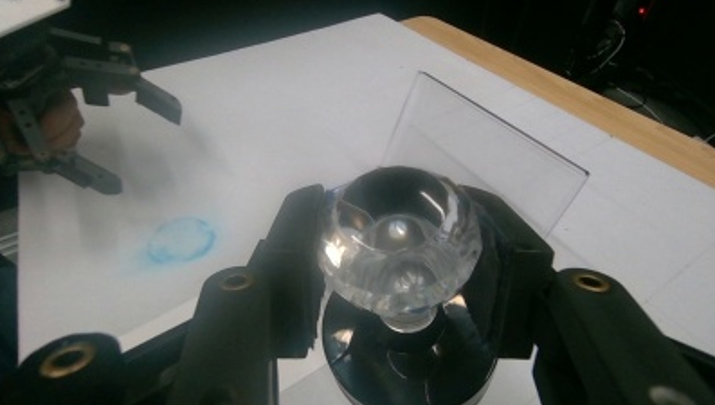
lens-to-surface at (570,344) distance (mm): 60
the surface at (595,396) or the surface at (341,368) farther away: surface at (341,368)
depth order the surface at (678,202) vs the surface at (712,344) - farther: surface at (678,202)
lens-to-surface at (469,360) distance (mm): 88
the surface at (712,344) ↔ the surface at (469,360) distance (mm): 239
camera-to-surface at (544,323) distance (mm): 72
